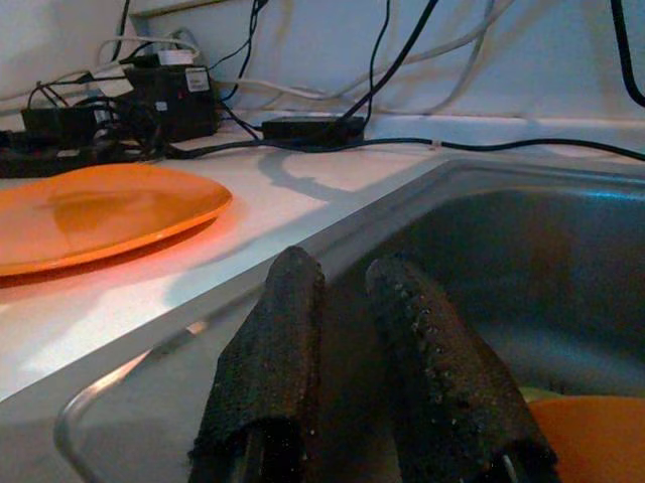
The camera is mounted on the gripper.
[INFO] depth separation the spot at pixel <101, 342> to the spot at pixel <553, 45>: 21 cm.
[INFO] depth separation the spot at pixel <30, 215> to the spot at pixel <43, 177>: 17 cm.
[INFO] depth separation the spot at pixel <166, 293> to the spot at pixel <412, 218>: 9 cm.
[INFO] sensor-to-spot at pixel <456, 105> distance: 46 cm.
